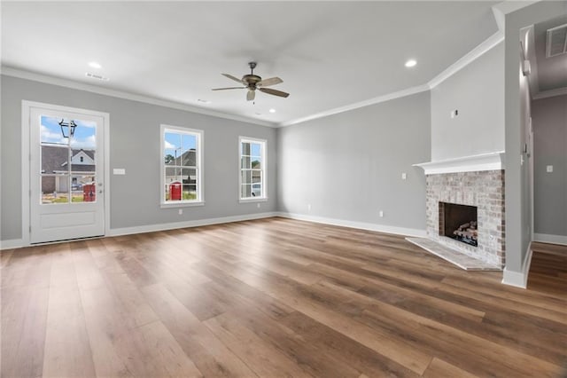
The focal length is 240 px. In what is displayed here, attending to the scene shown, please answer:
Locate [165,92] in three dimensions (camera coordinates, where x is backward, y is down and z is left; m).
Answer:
(-5.13, -2.04, 2.51)

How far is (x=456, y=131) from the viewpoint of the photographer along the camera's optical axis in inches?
157

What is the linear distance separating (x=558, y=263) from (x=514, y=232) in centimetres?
157

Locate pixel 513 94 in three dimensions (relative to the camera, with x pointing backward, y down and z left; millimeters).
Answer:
(-2545, -994, -2422)

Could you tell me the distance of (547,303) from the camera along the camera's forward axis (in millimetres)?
2170

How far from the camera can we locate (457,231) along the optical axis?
4.12m

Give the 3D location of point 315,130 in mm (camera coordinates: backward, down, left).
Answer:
(-6848, -1645, -917)

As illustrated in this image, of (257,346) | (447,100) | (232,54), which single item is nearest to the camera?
(257,346)

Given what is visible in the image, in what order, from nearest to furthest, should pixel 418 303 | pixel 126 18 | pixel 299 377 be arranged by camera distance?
pixel 299 377, pixel 418 303, pixel 126 18

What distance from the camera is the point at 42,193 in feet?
14.4

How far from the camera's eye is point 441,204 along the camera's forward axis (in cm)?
428

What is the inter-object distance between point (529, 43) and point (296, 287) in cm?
408

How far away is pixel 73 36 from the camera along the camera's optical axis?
10.2ft

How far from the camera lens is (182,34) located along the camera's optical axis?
3074mm

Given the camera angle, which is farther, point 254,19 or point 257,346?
point 254,19

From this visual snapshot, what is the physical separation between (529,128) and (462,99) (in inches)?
41.2

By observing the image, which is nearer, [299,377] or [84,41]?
[299,377]

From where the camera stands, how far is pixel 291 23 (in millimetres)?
2881

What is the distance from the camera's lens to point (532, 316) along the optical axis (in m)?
1.96

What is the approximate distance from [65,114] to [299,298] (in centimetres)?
545

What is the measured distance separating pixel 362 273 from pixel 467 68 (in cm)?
353

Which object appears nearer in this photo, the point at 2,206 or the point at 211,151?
the point at 2,206

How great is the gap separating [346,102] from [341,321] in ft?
16.6
